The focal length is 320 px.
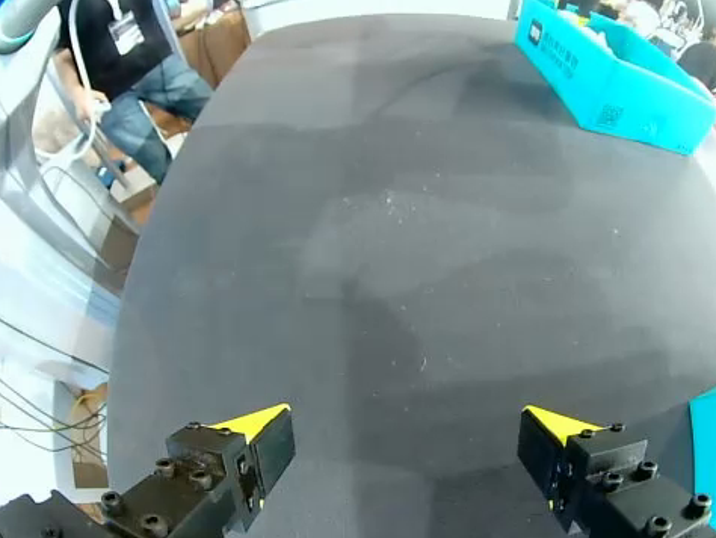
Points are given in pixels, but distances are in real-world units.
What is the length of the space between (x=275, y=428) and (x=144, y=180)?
2020 millimetres

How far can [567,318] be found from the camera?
24.2 centimetres

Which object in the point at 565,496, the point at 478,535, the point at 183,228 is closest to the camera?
the point at 565,496

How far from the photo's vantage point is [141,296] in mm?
320

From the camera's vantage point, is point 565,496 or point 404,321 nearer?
point 565,496

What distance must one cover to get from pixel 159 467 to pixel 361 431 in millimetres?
192

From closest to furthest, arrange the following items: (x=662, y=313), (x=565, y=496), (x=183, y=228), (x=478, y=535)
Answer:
(x=565, y=496) → (x=478, y=535) → (x=662, y=313) → (x=183, y=228)

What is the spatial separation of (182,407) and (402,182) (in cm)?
32.6

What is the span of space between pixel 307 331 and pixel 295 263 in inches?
2.79

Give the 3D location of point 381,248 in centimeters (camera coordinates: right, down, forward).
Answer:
(2.2, -1.9, 30.1)

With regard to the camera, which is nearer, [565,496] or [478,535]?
[565,496]

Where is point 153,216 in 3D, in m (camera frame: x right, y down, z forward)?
(-0.294, -0.079, 0.381)

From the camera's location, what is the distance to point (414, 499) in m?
0.193

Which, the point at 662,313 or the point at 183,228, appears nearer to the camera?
the point at 662,313

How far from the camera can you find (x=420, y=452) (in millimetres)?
211

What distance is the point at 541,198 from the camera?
30.8 cm

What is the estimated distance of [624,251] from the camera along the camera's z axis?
0.264 metres

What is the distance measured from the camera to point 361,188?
34.2cm

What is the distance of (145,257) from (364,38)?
609mm

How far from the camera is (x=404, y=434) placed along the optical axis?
0.219 meters

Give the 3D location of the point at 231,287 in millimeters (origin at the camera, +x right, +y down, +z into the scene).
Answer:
(-128, 17, 304)

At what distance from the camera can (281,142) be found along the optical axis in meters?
0.404

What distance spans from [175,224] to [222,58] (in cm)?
185.2
